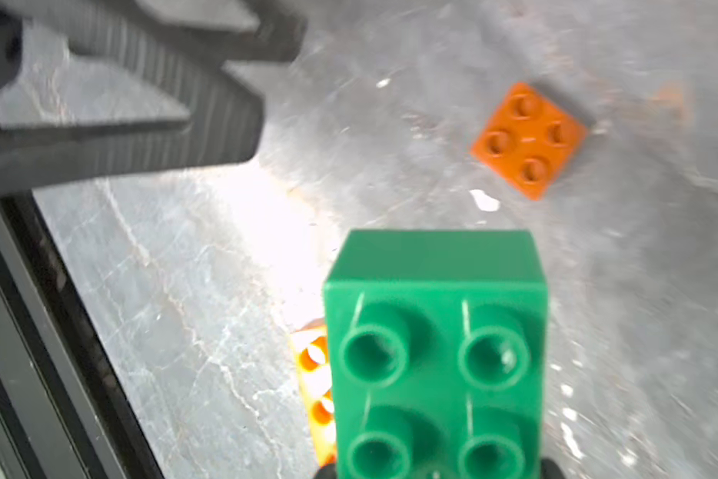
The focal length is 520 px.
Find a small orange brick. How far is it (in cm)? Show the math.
Location: (529, 139)
Opposite edges: (502, 176), (554, 104)
Apparent size = sqrt((554 - 502)**2 + (176 - 104)**2) = 89 px
Physical size ~ 3.2 cm
Distance = focal length * physical size / apparent size = 520 * 3.2 / 89 = 18.7 cm
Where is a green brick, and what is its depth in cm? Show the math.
Location: (437, 299)
Opposite edges: (337, 441), (539, 442)
Apparent size = sqrt((539 - 337)**2 + (442 - 441)**2) = 202 px
Physical size ~ 3.1 cm
Distance = focal length * physical size / apparent size = 520 * 3.1 / 202 = 8.0 cm
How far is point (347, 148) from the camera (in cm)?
22.6
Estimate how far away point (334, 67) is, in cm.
22.6
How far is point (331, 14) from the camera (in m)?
0.227
